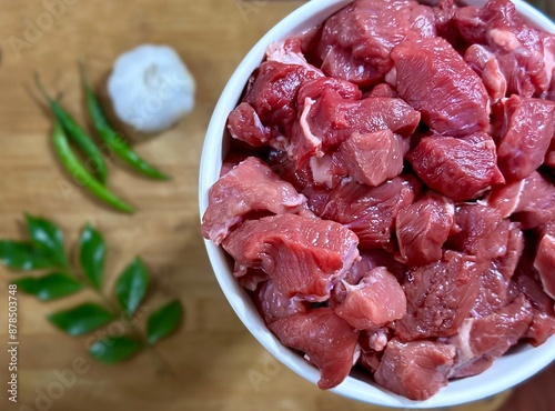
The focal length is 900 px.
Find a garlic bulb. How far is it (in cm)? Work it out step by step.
Location: (151, 88)
Edge pixels: (134, 48), (167, 128)
Span in the image = sqrt((167 - 134)**2 + (128 - 48)**2) = 87 px
Real span ~ 5.0 cm
Depth = focal length * real span / span in the image = 900 * 5.0 / 87 = 51.7 cm
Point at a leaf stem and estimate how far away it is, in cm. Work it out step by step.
Location: (132, 328)
Edge pixels: (79, 271), (175, 378)
Span in the image = sqrt((175 - 79)**2 + (378 - 271)**2) = 144 px
Real span ~ 8.3 cm
Depth = focal length * real span / span in the image = 900 * 8.3 / 144 = 51.9 cm
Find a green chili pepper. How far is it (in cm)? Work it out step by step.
Location: (113, 134)
Edge pixels: (79, 64), (157, 179)
Span in the image = sqrt((157 - 79)**2 + (179 - 64)**2) = 139 px
Real span ~ 8.0 cm
Depth = focal length * real span / span in the image = 900 * 8.0 / 139 = 51.8 cm
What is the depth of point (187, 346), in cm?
51.9
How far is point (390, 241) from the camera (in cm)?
39.2
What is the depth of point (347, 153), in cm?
38.3
